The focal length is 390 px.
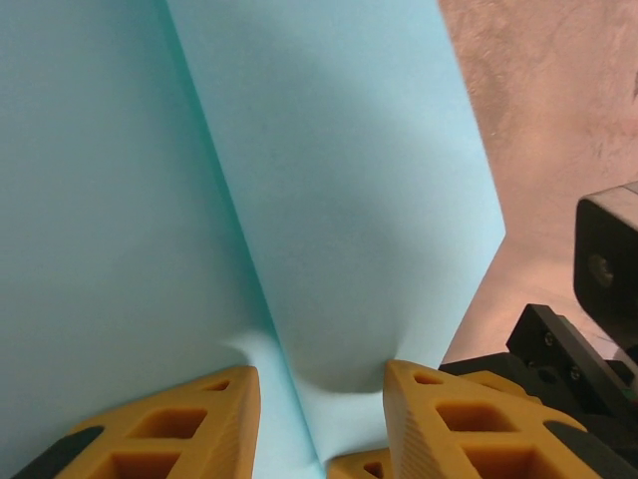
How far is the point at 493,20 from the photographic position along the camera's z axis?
0.128m

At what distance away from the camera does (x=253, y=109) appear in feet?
0.224

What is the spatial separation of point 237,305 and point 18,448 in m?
0.044

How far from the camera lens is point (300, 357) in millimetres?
94

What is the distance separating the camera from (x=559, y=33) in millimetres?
168

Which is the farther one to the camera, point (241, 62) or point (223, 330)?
point (223, 330)

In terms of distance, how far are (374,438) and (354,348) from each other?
0.038 metres

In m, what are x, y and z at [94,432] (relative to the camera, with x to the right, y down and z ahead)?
(-0.036, 0.032, 0.063)

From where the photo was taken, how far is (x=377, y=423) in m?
0.112

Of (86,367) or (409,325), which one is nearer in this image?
(86,367)

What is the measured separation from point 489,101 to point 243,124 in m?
0.110

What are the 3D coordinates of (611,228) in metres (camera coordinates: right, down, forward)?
(0.079, -0.002, 0.102)

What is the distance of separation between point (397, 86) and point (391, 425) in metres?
0.073

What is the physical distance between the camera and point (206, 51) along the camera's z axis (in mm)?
62

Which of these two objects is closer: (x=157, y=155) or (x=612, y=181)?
(x=157, y=155)

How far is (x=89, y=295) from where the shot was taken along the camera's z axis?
65 mm

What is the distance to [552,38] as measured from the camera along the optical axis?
16.4 centimetres
